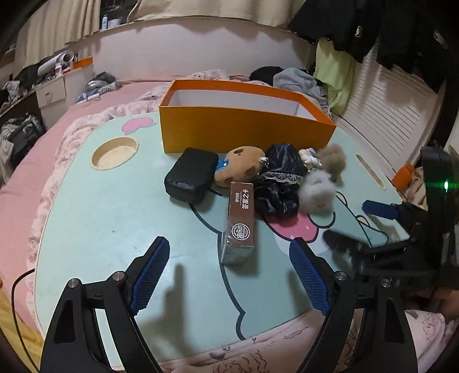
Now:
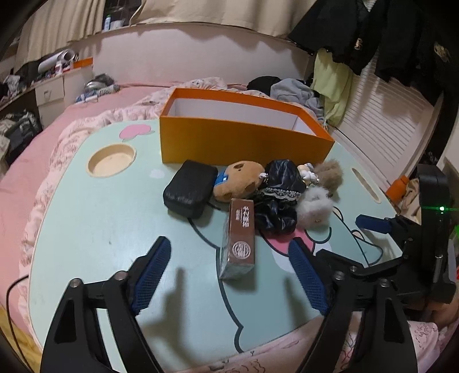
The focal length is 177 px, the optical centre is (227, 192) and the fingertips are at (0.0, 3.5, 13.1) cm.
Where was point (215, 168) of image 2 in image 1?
[215, 154]
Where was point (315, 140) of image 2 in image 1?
[316, 125]
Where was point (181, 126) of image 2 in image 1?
[182, 115]
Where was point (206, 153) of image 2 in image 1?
[207, 141]
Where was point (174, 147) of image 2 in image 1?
[175, 137]
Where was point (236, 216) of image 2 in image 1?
[236, 198]
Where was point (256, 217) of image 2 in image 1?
[257, 200]
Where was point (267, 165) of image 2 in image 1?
[268, 150]
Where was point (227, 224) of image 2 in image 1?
[227, 207]
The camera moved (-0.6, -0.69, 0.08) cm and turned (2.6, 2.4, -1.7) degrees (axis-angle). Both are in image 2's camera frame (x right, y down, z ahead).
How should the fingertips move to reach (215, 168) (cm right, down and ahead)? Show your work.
Match in image 1: (215, 154)
Lens distortion: small
With the camera's turn undone = (215, 154) rotated by (-2.6, -2.4, 1.7) degrees = (209, 162)
Shift in x = 209 − 215 = -6 px, too small to triangulate
Depth ≈ 18.5 cm
Right of the camera = (x − centre x) × depth ÷ focal length = (215 − 227) × 18.5 ÷ 177 = -1.3 cm
Down from the camera = (y − centre y) × depth ÷ focal length = (168 − 192) × 18.5 ÷ 177 = -2.5 cm
From the fingertips = (right, down, depth) − fingertips = (-1.3, -2.5, 18.5) − (0.0, 3.5, 13.1) = (-1.3, -6.0, 5.4) cm
Is that point where the fingertips would close? no
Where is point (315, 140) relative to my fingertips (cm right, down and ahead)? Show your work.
Match in image 1: (316, 125)
Lens distortion: too large to triangulate
Depth ≈ 21.3 cm
Right of the camera ≈ 12.0 cm
Down from the camera ≈ -7.0 cm
From the fingertips = (right, down, depth) − fingertips = (12.0, -7.0, 21.3) − (0.0, 3.5, 13.1) = (12.0, -10.5, 8.2) cm
Is that point where the fingertips would close? no
